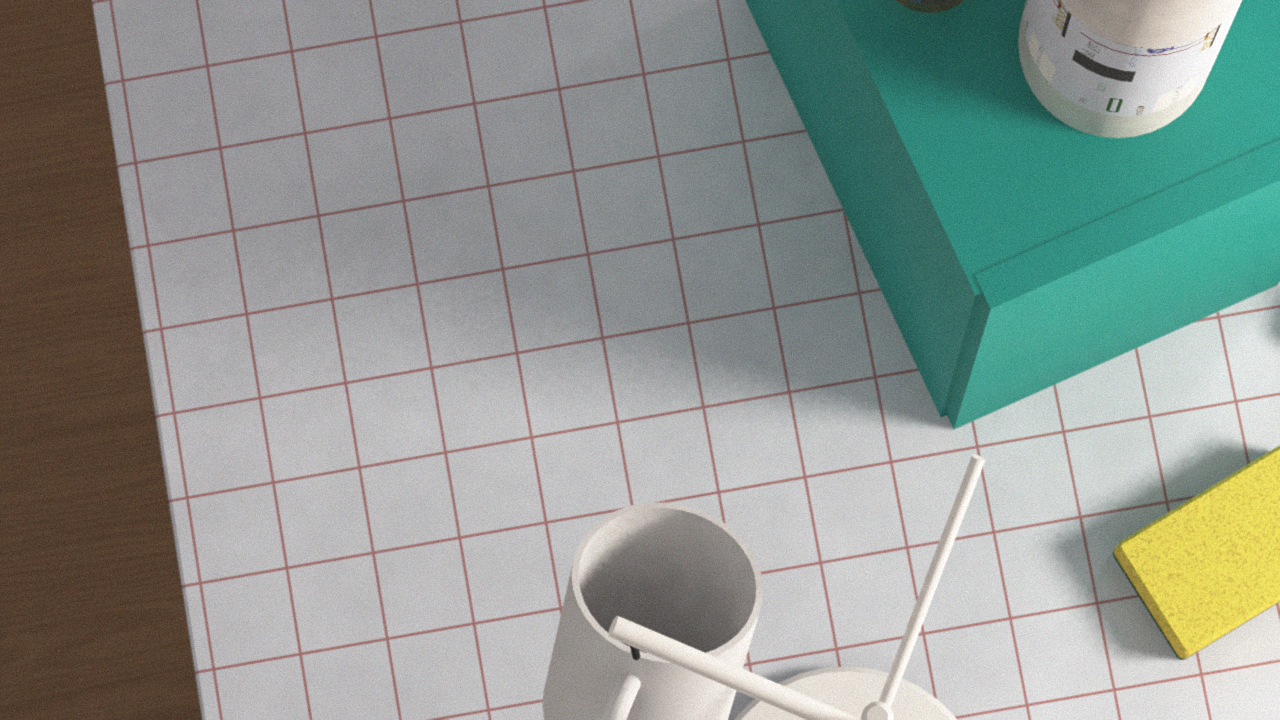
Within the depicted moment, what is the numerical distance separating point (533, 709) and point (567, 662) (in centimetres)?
32.3

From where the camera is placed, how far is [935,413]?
7.003 ft

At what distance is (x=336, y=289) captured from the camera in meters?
2.155

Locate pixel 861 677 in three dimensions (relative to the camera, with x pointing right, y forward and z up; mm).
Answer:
(114, 2096, -164)

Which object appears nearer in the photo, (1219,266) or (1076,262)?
(1076,262)

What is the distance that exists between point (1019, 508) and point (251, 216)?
43.5cm

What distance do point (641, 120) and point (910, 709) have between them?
1.135 feet

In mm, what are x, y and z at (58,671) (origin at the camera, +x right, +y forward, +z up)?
(-437, 3049, -234)

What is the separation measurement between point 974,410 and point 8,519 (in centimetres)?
117.5

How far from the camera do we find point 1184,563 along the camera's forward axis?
2.089 metres

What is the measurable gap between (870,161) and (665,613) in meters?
0.258

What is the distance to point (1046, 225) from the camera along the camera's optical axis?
1823 millimetres

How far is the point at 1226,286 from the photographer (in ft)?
6.779

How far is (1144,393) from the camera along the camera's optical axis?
213.4cm

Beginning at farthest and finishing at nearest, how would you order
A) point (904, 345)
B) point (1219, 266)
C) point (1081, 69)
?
point (904, 345), point (1219, 266), point (1081, 69)

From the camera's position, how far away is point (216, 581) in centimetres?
212.7

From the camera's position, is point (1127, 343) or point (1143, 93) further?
point (1127, 343)

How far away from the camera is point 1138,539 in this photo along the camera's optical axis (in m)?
2.092

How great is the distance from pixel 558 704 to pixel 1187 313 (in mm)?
460

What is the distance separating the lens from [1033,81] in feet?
5.975

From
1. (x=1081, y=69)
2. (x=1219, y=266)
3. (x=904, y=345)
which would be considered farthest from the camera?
(x=904, y=345)

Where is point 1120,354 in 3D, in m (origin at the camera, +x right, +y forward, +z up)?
(0.253, 2.135, 0.003)
